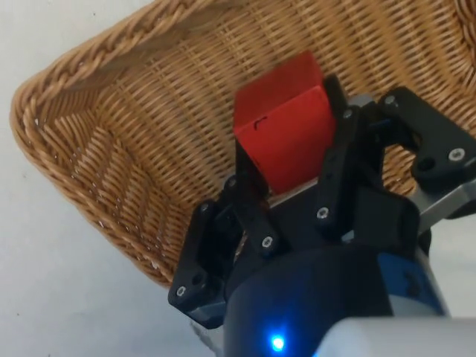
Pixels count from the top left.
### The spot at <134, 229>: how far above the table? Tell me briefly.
Measured up from the table, the spot at <134, 229> is at 5.5 cm.

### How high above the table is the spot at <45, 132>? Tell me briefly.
Measured up from the table, the spot at <45, 132> is at 5.6 cm.

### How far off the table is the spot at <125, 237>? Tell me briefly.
Relative to the table, the height of the spot at <125, 237> is 6.4 cm.

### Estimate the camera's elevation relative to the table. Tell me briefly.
The lens's height over the table is 30.3 cm.

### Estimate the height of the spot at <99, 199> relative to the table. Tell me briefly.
Measured up from the table, the spot at <99, 199> is at 5.8 cm.

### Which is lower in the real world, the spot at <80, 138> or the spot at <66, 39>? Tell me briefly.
Of the spot at <80, 138> and the spot at <66, 39>, the spot at <66, 39> is lower.

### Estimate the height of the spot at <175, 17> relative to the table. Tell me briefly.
The spot at <175, 17> is 6.0 cm above the table.

